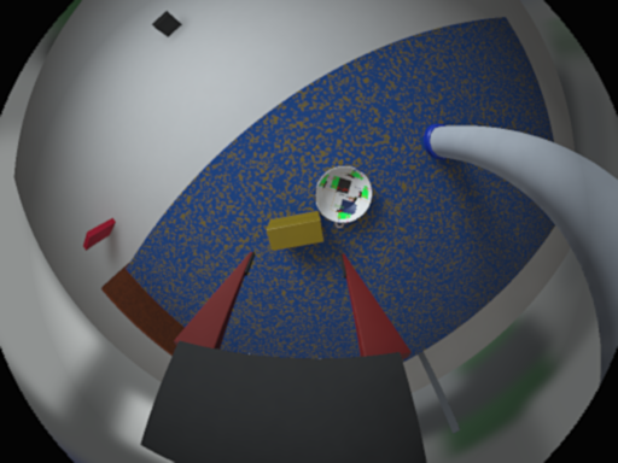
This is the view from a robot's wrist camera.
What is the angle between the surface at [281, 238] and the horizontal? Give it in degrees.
0
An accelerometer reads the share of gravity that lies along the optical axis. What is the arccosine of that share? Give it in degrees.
22
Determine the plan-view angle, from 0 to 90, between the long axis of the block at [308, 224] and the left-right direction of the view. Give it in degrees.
10
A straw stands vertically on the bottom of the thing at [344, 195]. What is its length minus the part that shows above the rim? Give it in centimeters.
2.6
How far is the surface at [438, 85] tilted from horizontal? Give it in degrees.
0
